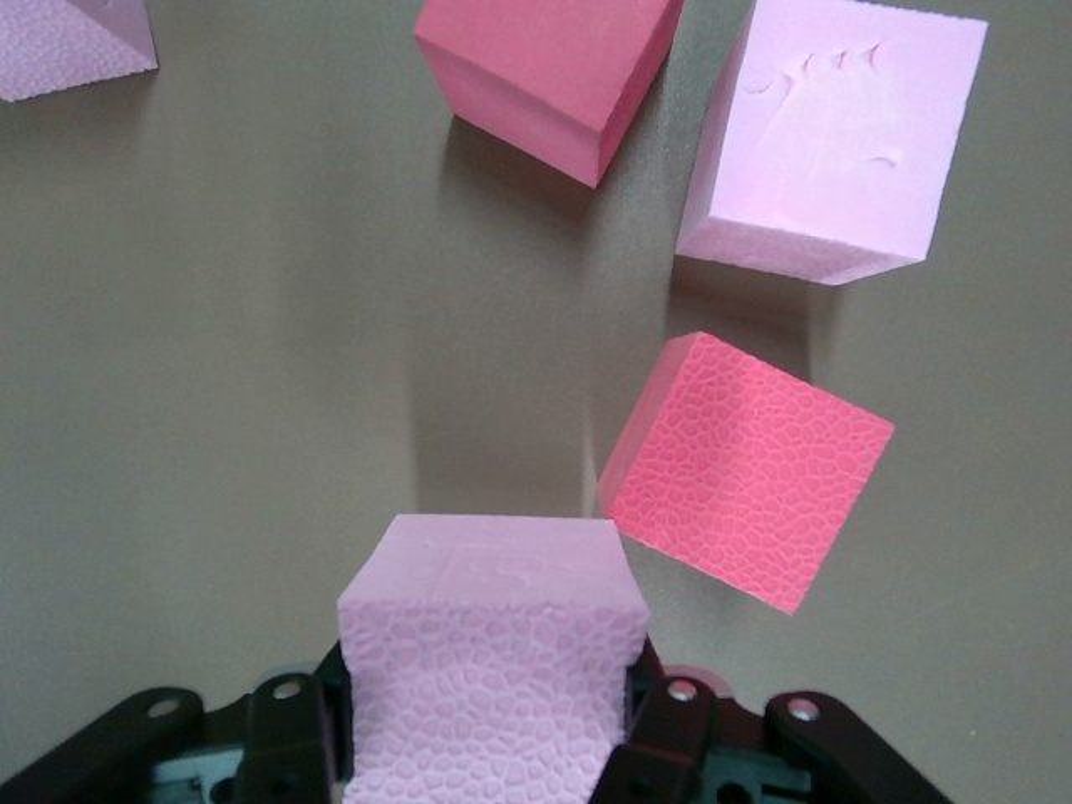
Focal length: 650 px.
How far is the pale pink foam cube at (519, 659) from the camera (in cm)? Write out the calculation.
True span ≈ 5.7 cm
Edge pixels: (345, 659), (635, 659)
Span in pixels = 635 - 345 = 290 px
Distance from the camera = focal length · true span / span in pixels = 650 · 5.7 / 290 = 12.8 cm
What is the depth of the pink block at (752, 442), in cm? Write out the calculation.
True span ≈ 5.8 cm
Edge pixels: (692, 565), (786, 374)
Span in pixels = √((786 - 692)² + (565 - 374)²) = 213 px
Distance from the camera = focal length · true span / span in pixels = 650 · 5.8 / 213 = 17.7 cm
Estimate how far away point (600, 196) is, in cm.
23.4
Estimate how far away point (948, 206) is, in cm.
22.8
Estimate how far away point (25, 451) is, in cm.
25.3
